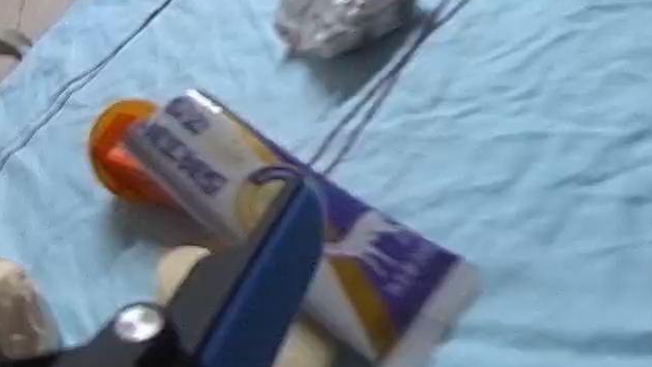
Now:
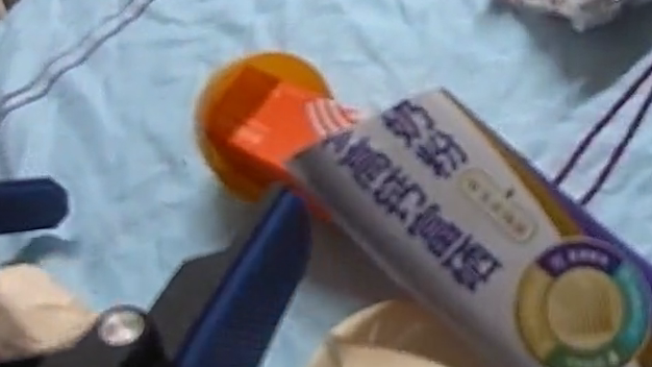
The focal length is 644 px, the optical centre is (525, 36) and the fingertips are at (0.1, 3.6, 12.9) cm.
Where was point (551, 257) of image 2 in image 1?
[258, 175]
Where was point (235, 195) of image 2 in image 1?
[124, 201]
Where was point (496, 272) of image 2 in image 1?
[224, 185]
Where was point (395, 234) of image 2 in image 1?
[174, 172]
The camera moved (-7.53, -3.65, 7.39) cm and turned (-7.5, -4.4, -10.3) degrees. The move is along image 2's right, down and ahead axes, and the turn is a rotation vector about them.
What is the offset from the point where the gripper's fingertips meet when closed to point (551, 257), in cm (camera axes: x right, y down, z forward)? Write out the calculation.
In image 1: (258, 175)
Lens distortion: too large to triangulate
Depth by eye: about 11.3 cm
Right of the camera = (x - centre x) * depth / focal length = (551 - 525) * 11.3 / 644 = 0.5 cm
Down from the camera = (y - centre y) * depth / focal length = (257 - 36) * 11.3 / 644 = 3.9 cm
From the fingertips = (right, down, depth) - fingertips = (0.5, 3.9, 11.3) - (0.1, 3.6, 12.9) = (0.4, 0.3, -1.6) cm
Between the fingers? yes
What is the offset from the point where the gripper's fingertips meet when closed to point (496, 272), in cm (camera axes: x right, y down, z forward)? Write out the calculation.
In image 1: (224, 185)
Lens distortion: noticeable, but triangulation still works here
With the camera's turn undone = (224, 185) rotated by (7.5, 4.4, 10.3) degrees = (273, 47)
Disparity in y = 47 - 272 = -225 px
Pixels from centre = 47 - 36 = 11 px
Depth = (focal length * move down - pixels from centre * move ahead) / disparity = (644 * (-3.65) - 11 * 7.39) / (-225) = (-2350.6 - 81.29) / (-225) = -2431.89 / (-225) = 10.8 cm
Right of the camera: about -0.5 cm
Down from the camera: about 4.2 cm
From the fingertips = (right, down, depth) - fingertips = (-0.5, 4.2, 10.8) - (0.1, 3.6, 12.9) = (-0.6, 0.6, -2.1) cm
Between the fingers? yes
